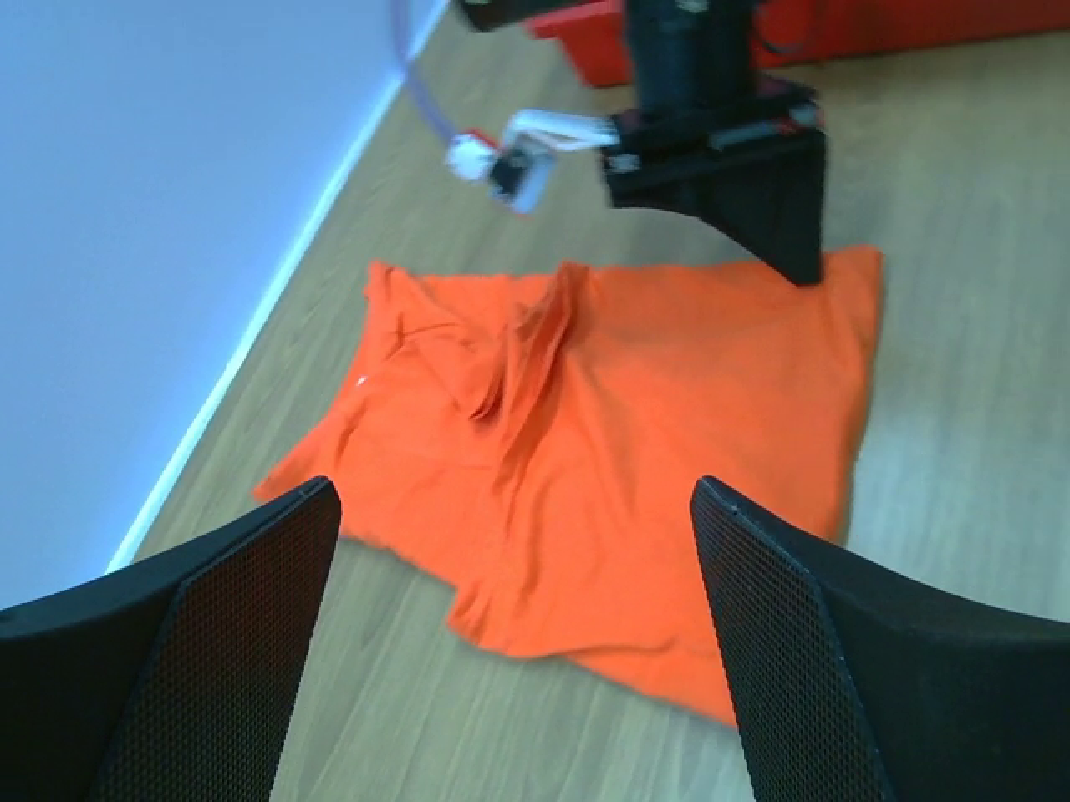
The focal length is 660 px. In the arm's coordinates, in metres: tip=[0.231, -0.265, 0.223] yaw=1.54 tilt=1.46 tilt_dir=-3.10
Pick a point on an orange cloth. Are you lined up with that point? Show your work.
Orange cloth: pixel (519, 435)
Spot straight below the gripper: (752, 656)
Error right in the picture ~ -0.109 m
Error up in the picture ~ 0.134 m
Picture right, in the arm's axes = (cos(yaw), sin(yaw)) = (cos(1.54), sin(1.54)) = (0.031, 1.000)
Picture up, in the arm's axes = (-sin(yaw), cos(yaw)) = (-1.000, 0.031)
Move = error right * picture right + error up * picture up = -0.109 * (0.031, 1.000) + 0.134 * (-1.000, 0.031) = (-0.137, -0.105) m
Goal = tip + move = (0.231, -0.265) + (-0.137, -0.105) = (0.094, -0.370) m
Distance to move = sqrt((-0.137)**2 + (-0.105)**2) = 0.173 m
Lined up (within 0.02 m)? 0.173 >= 0.02, so no
